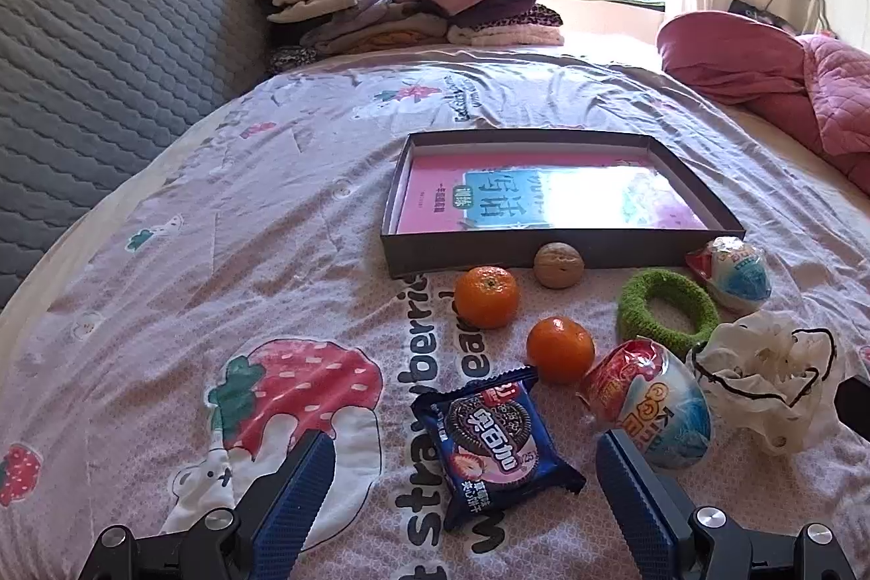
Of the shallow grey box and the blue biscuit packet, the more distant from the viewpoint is the shallow grey box.
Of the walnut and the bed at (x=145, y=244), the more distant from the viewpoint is the bed.
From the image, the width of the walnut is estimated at 4 cm.
